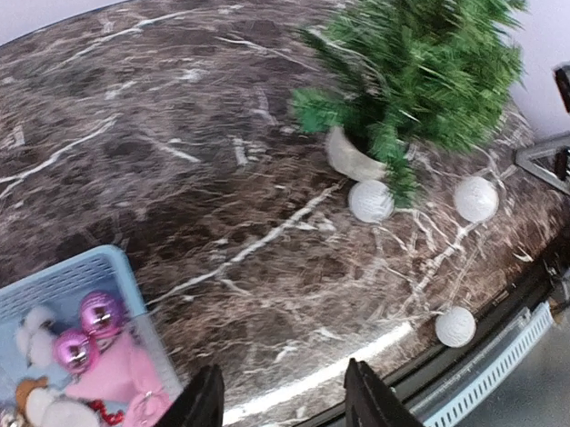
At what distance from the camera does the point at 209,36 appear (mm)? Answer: around 429 mm
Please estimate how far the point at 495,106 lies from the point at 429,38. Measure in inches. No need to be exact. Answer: around 3 in
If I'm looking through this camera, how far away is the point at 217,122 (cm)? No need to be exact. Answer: around 38 cm
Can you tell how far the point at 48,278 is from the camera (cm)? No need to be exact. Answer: around 21 cm
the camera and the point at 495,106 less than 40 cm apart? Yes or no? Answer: yes
